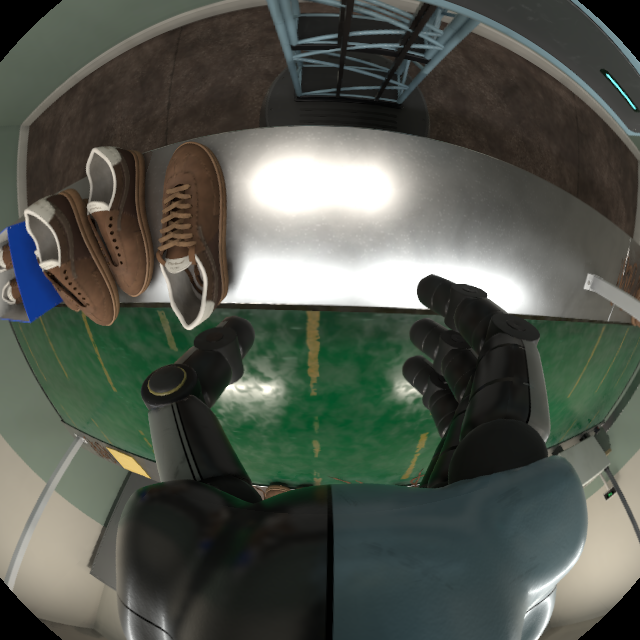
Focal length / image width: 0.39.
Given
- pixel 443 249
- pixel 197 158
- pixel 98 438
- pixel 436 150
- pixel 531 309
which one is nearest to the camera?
pixel 197 158

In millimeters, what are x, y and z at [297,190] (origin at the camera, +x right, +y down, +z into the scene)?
(-31, -179, 309)

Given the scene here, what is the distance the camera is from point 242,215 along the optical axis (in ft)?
1.07

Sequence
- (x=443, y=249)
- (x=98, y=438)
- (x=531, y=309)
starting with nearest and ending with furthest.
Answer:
(x=443, y=249)
(x=531, y=309)
(x=98, y=438)

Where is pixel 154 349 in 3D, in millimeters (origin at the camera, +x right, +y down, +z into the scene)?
(-359, 64, 452)

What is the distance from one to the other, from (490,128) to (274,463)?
66.10 inches

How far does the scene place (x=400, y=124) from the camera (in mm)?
589

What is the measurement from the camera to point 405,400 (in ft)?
1.64

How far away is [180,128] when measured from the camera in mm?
797

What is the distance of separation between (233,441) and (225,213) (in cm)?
56.2

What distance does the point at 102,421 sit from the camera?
632 millimetres

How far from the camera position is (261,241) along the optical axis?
0.34 meters

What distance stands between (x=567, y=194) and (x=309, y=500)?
60.5cm

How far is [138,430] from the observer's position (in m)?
0.62

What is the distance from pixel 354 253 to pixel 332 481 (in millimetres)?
702

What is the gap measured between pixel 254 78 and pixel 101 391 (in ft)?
4.51

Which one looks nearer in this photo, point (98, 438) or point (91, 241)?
point (91, 241)

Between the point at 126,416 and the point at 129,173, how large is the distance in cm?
72.0

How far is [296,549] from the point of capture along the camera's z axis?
0.02 meters

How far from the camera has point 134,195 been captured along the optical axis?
275 millimetres

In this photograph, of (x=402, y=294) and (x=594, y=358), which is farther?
(x=594, y=358)

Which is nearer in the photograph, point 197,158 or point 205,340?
point 205,340

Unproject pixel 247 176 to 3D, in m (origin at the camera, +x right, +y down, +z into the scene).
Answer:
(-0.102, -0.202, 0.299)
